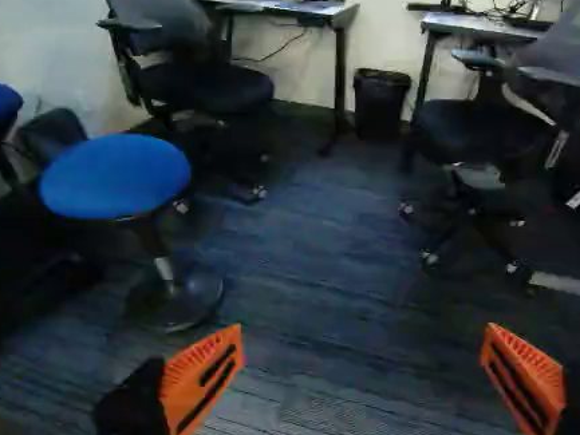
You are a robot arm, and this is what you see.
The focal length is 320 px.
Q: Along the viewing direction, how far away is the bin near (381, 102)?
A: Its depth is about 2138 millimetres.
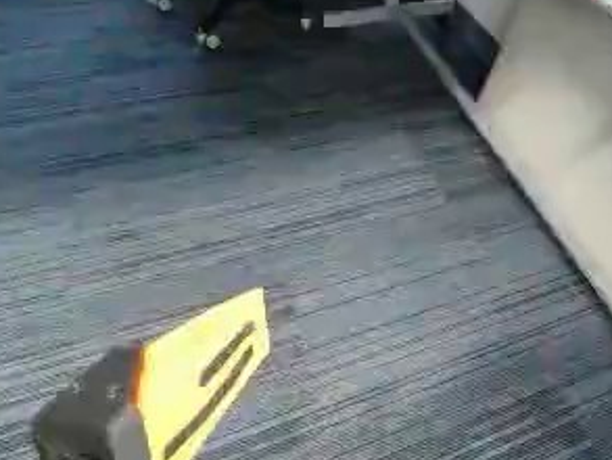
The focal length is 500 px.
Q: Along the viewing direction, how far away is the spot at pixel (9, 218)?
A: Its depth is about 1429 millimetres.
